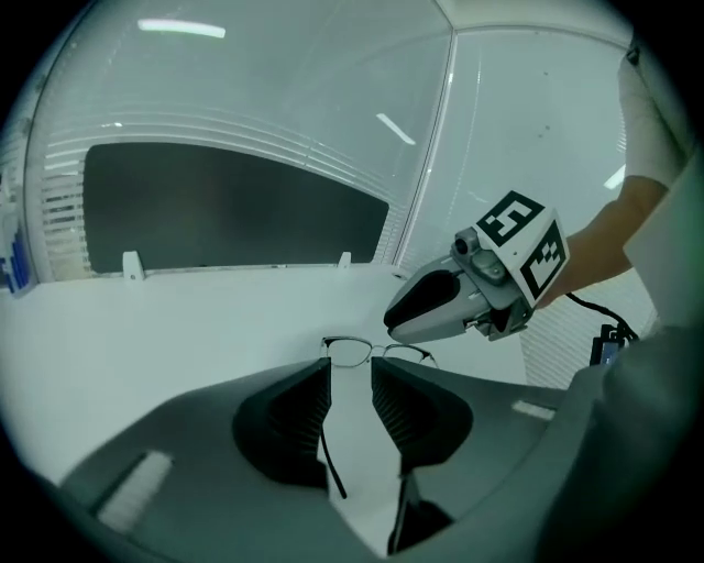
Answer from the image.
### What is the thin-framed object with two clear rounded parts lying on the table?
A pair of glasses

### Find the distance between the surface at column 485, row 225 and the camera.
0.129 meters.

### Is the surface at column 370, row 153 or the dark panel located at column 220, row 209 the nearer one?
The dark panel located at column 220, row 209.

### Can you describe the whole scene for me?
A gripper with dark ribbed jaws is open over a white table. A person's arm reaches in from the right with a second gripper that carries black-and-white square markers. Behind the table are pale panels or windows with blinds and a wide dark panel.

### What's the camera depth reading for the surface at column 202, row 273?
0.282 meters.

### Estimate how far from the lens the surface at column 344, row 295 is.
0.382 meters.

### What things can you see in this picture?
Two grippers, eyeglasses, a white table, a person's arm, a dark panel, blinds and a black cable

